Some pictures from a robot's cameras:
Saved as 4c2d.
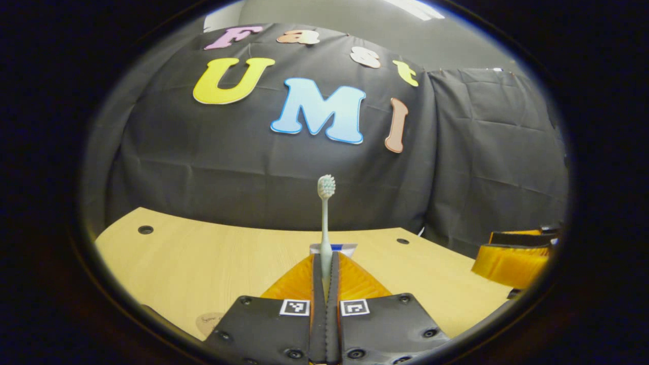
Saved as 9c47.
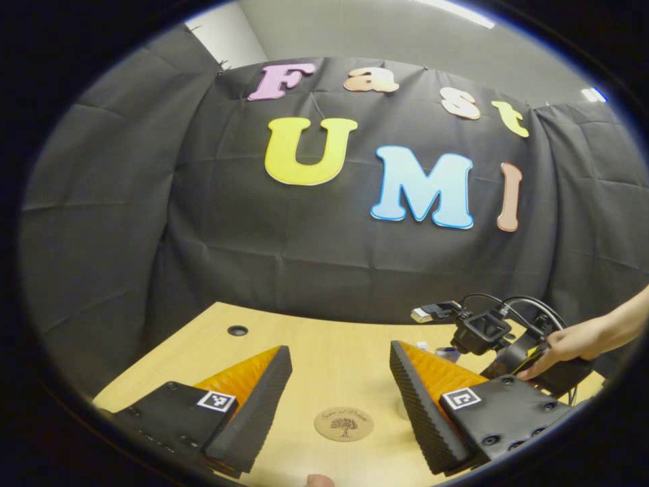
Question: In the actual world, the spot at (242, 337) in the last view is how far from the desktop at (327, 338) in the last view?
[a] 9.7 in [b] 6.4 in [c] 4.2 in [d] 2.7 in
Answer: [a]

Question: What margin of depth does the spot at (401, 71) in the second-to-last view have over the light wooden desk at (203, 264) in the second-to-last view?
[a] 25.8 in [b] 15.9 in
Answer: [a]

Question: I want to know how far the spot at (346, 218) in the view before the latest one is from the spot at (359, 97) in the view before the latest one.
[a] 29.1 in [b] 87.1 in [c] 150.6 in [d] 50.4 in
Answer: [a]

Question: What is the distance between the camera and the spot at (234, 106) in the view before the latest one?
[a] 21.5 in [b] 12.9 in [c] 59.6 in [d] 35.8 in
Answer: [a]

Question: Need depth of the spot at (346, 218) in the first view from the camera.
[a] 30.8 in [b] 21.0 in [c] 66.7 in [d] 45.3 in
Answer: [a]

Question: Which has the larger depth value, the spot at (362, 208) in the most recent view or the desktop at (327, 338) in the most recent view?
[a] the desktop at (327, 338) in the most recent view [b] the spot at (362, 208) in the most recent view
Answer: [b]

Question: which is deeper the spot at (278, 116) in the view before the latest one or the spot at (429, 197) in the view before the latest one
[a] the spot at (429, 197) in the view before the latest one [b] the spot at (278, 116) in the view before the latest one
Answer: [a]

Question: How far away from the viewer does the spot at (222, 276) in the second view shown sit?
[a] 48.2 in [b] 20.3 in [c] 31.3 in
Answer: [c]

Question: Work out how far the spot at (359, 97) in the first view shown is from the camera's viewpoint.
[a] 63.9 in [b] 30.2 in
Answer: [b]

